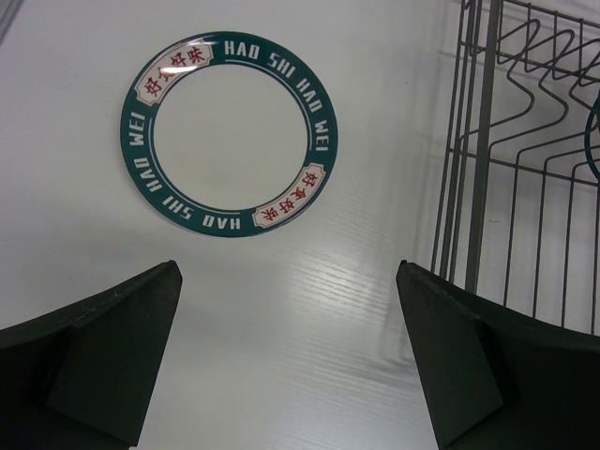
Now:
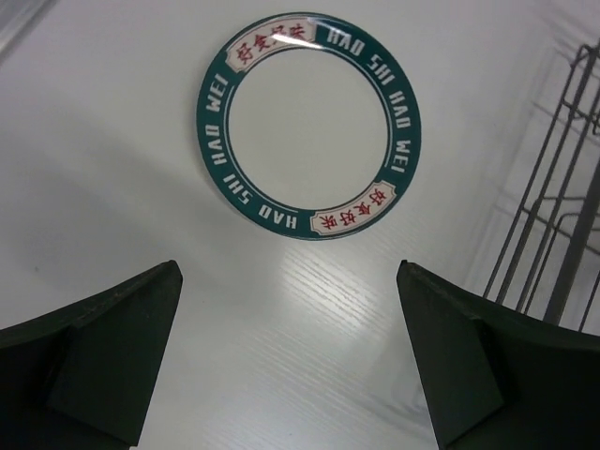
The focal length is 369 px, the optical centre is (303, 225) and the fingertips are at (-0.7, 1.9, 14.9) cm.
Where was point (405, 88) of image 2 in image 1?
[308, 75]
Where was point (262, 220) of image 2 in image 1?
[207, 229]
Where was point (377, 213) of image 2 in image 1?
[312, 193]
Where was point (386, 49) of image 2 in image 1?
[281, 45]
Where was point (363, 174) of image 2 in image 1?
[292, 163]
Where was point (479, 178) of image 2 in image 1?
[404, 135]
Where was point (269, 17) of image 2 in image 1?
[166, 48]
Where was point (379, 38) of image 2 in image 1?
[271, 38]
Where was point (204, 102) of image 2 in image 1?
[127, 140]
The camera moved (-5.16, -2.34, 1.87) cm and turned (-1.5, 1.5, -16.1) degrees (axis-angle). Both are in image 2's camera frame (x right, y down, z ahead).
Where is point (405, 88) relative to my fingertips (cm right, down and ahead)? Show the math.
Same point in image 1: (308, 75)
Lens distortion: small
Without the rotation = (308, 75) rotated by (1.5, -1.5, 16.1) degrees = (342, 70)
Parallax in x = 342 − 405 = -63 px
Pixels from centre = 342 − 303 = 39 px
Depth = (focal length × move right − pixels from centre × move ahead) ÷ parallax = (369 × (-5.16) − 39 × 1.87) ÷ (-63) = (-1904.04 − 72.93) ÷ (-63) = -1976.97 ÷ (-63) = 31.4 cm
Right of the camera = (x − centre x) × depth ÷ focal length = (405 − 303) × 31.4 ÷ 369 = 8.7 cm
Down from the camera = (y − centre y) × depth ÷ focal length = (88 − 225) × 31.4 ÷ 369 = -11.7 cm
From the fingertips = (right, down, depth) − fingertips = (8.7, -11.7, 31.4) − (-0.7, 1.9, 14.9) = (9.4, -13.6, 16.5) cm
Between the fingers? no
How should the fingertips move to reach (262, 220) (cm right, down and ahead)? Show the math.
Same point in image 1: (207, 229)
Lens distortion: small
Without the rotation = (207, 229) rotated by (1.5, -1.5, 16.1) degrees = (201, 191)
Parallax in x = 201 − 262 = -61 px
Pixels from centre = 201 − 303 = -102 px
Depth = (focal length × move right − pixels from centre × move ahead) ÷ parallax = (369 × (-5.16) − (-102) × 1.87) ÷ (-61) = (-1904.04 − (-190.74)) ÷ (-61) = -1713.3 ÷ (-61) = 28.1 cm
Right of the camera = (x − centre x) × depth ÷ focal length = (262 − 303) × 28.1 ÷ 369 = -3.1 cm
Down from the camera = (y − centre y) × depth ÷ focal length = (220 − 225) × 28.1 ÷ 369 = -0.4 cm
From the fingertips = (right, down, depth) − fingertips = (-3.1, -0.4, 28.1) − (-0.7, 1.9, 14.9) = (-2.4, -2.3, 13.2) cm
Between the fingers? no
